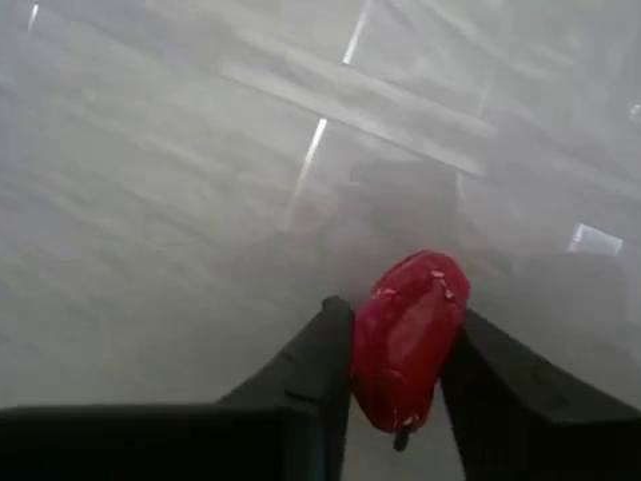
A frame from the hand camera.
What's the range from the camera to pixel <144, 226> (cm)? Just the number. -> 11.9
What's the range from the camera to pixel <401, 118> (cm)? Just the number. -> 10.7
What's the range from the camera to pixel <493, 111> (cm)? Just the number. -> 10.4
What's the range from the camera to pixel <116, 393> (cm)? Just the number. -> 12.4
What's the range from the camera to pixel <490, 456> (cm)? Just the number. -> 7.1
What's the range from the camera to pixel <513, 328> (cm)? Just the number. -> 10.6
